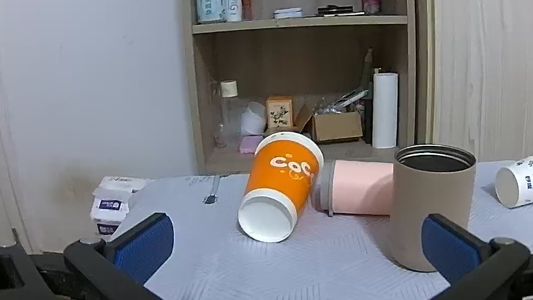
Edge to edge, how wide is the orange paper cup located at [287, 158]? (Unit: mm)
70 millimetres
How far away from the viewer does the taupe metal cup located at [431, 177] sit? (Unit: mm)
309 millimetres
